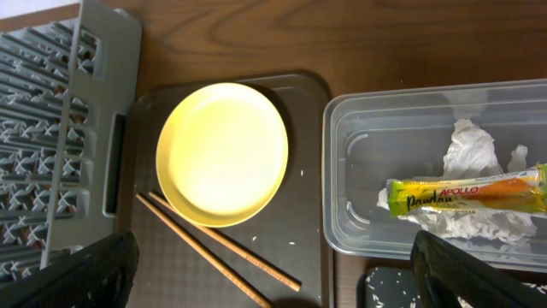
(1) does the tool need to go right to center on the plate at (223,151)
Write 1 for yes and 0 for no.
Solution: 0
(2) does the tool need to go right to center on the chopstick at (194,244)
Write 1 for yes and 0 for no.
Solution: 0
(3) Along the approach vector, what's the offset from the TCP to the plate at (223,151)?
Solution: 269 mm
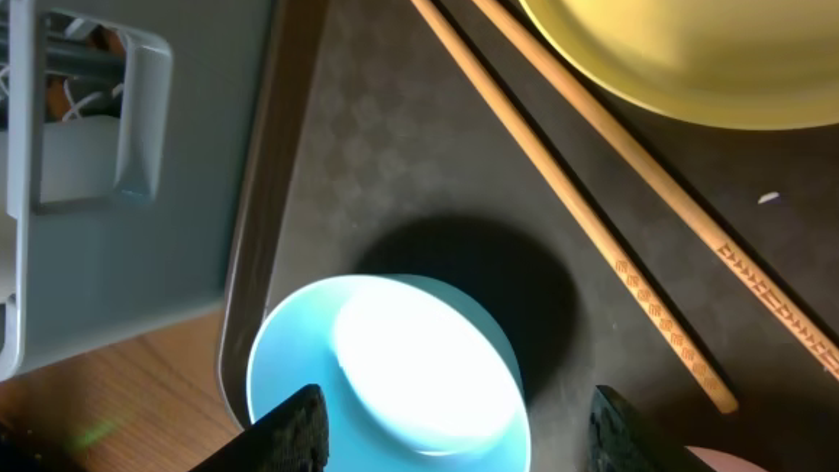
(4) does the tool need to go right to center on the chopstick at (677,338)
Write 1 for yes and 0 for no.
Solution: 1
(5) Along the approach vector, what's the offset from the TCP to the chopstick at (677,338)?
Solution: 81 mm
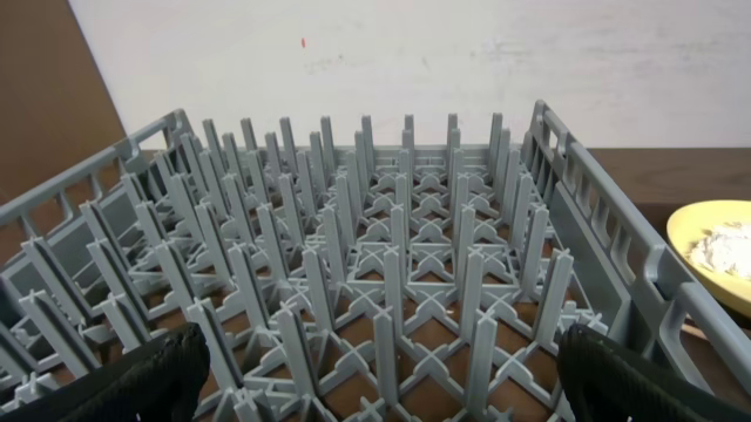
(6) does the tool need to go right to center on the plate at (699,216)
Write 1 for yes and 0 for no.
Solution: 1
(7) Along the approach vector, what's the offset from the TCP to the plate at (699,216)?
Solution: 271 mm
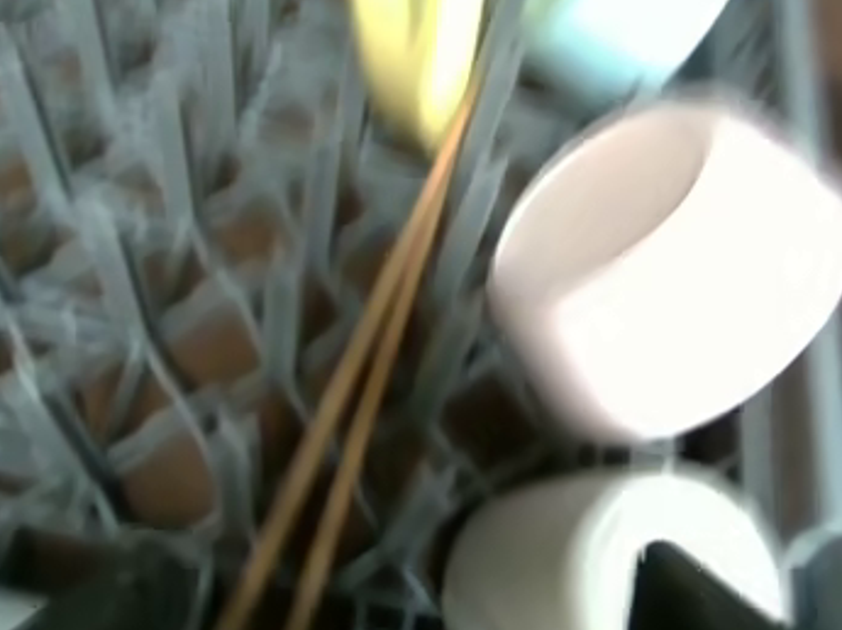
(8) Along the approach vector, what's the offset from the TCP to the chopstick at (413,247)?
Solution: 204 mm
